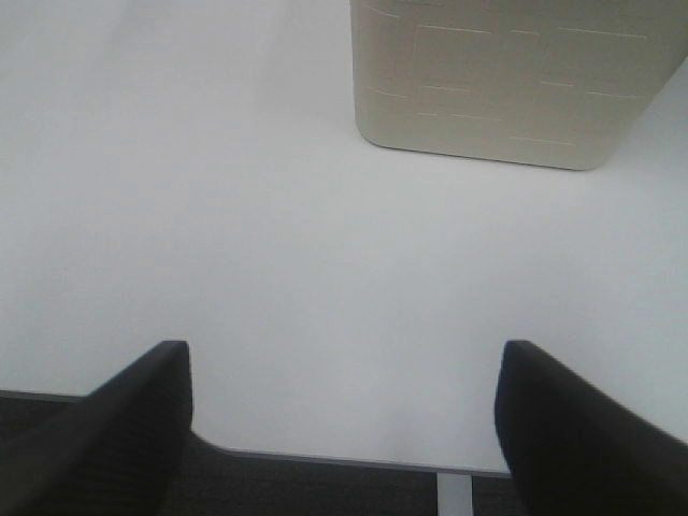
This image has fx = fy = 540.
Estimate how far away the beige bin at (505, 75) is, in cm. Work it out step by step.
Actual size ≈ 20.6 cm
Edges: (354, 85), (663, 85)
Size in pixels = 663 − 354 = 309 px
Distance = focal length × actual size ÷ size in pixels = 540 × 20.6 ÷ 309 = 36.0 cm
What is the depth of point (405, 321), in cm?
36.7
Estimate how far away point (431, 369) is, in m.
0.35
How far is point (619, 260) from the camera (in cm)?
39.8
